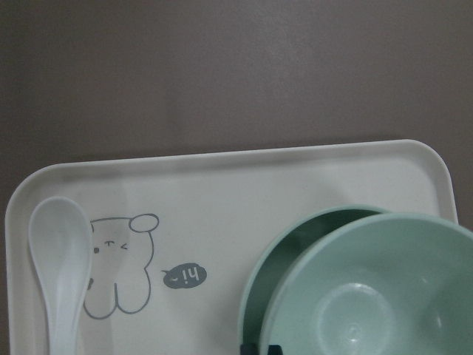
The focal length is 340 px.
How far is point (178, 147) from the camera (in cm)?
24.2
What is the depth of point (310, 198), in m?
0.25
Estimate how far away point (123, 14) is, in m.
0.25
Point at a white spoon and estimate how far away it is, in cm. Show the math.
Location: (60, 251)
Endpoints: (38, 277), (89, 274)
Apparent size = sqrt((89 - 38)^2 + (277 - 274)^2) = 51 px
Real size ≈ 2.9 cm
Distance = focal length * real size / apparent size = 340 * 2.9 / 51 = 19.3 cm
